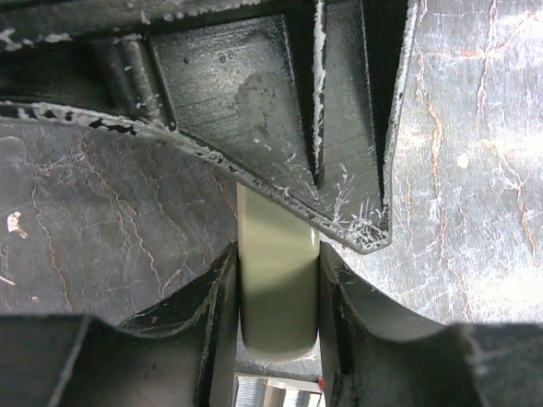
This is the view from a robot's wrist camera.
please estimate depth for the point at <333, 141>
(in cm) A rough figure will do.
~10 centimeters.

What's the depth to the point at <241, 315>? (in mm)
~128 millimeters.

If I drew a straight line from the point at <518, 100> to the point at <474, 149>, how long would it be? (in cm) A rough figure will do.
~4 centimeters.

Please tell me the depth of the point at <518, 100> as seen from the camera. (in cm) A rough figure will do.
~18 centimeters.

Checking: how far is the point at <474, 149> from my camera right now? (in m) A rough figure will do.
~0.18 meters.

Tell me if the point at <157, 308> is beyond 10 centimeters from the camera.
No.

